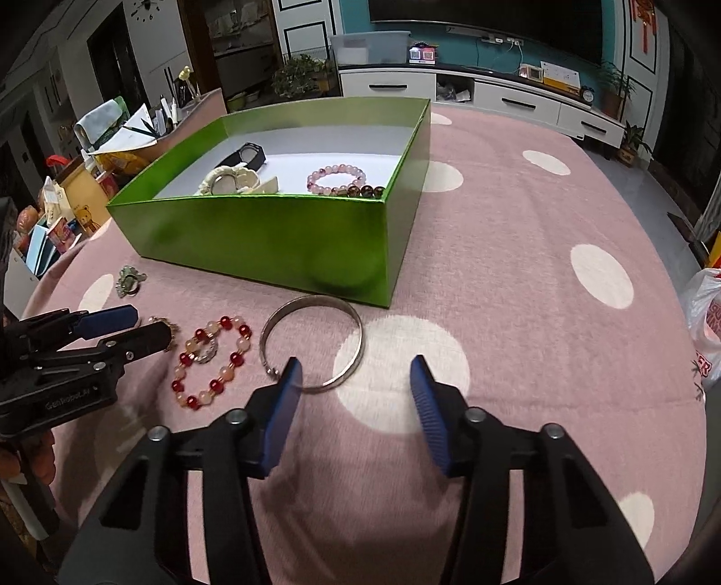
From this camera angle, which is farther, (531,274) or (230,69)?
(230,69)

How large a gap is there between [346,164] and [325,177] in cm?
2.9

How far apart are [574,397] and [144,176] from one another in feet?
1.352

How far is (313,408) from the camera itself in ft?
0.434

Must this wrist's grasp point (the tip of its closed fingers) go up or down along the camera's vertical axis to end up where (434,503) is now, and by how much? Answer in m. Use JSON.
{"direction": "down", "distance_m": 0.061}

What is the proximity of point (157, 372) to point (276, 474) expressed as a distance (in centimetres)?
11.2

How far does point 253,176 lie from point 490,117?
0.411 metres

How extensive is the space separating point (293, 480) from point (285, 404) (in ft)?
0.175

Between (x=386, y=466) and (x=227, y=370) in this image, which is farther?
(x=227, y=370)

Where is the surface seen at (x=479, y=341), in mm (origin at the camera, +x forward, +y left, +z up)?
(145, -70, -28)

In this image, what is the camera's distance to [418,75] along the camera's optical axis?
1267 mm

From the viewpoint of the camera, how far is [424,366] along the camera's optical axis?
0.367 ft

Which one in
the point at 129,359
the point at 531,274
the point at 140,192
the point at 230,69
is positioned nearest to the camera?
the point at 129,359

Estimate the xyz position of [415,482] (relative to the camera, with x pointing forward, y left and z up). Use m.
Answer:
(0.105, -0.027, -0.088)

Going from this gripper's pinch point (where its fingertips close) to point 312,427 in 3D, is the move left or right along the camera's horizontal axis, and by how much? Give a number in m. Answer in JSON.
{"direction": "left", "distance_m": 0.023}

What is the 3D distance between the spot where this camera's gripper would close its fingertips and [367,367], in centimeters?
1.6

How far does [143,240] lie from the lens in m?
0.201

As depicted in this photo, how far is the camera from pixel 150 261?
0.228 metres

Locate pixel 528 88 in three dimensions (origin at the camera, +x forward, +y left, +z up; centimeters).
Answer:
(110.2, -105.5, 125.0)

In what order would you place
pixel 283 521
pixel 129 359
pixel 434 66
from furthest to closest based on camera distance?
pixel 434 66 > pixel 129 359 > pixel 283 521

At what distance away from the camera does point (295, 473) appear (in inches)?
4.39

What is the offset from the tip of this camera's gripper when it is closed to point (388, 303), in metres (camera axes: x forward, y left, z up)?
(0.032, -0.017, 0.030)

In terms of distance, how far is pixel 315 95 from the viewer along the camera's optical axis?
144.5 centimetres

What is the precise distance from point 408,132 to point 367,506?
314 mm

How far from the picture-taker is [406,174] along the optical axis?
0.143 metres

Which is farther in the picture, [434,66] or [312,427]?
[434,66]

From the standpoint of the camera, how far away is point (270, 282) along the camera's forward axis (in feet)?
0.602
